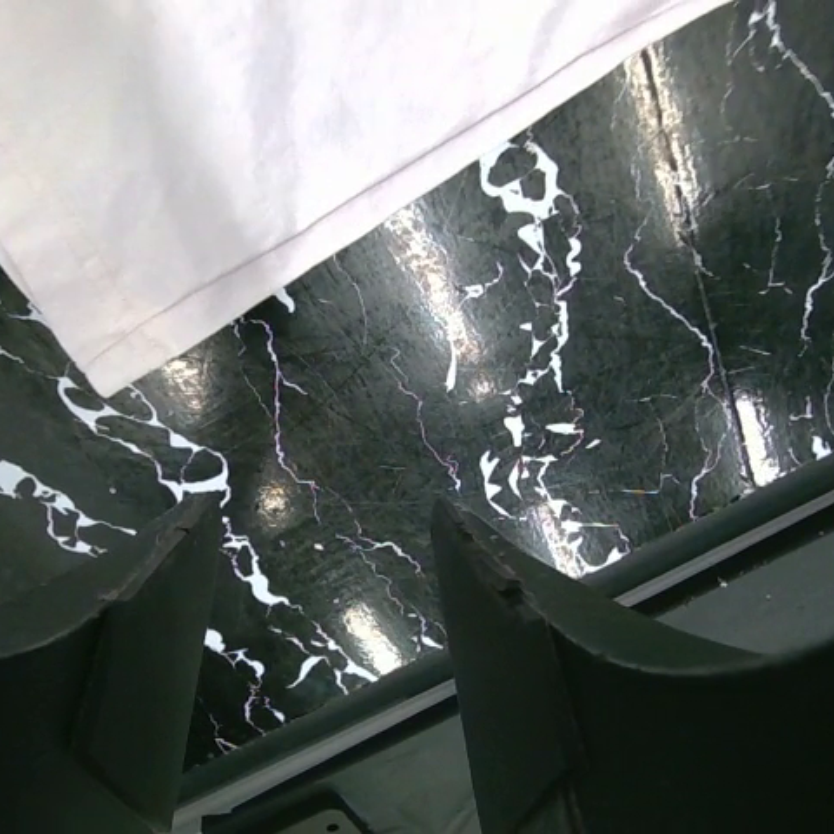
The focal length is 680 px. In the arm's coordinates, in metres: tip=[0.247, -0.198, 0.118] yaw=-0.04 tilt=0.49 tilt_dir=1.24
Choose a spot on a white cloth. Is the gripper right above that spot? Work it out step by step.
White cloth: pixel (155, 160)
Where the gripper would land: (285, 362)
Offset right in the picture ≈ -0.041 m
Offset up in the picture ≈ 0.068 m
Picture right, in the arm's axes = (cos(yaw), sin(yaw)) = (cos(-0.04), sin(-0.04)) = (0.999, -0.040)
Picture up, in the arm's axes = (-sin(yaw), cos(yaw)) = (0.040, 0.999)
Move = offset right * picture right + offset up * picture up = -0.041 * (0.999, -0.040) + 0.068 * (0.040, 0.999) = (-0.038, 0.070) m
Goal = tip + move = (0.247, -0.198) + (-0.038, 0.070) = (0.209, -0.128) m
Distance to move = sqrt((-0.038)^2 + 0.070^2) = 0.080 m
Lined up (within 0.02 m)? 0.080 >= 0.02, so no
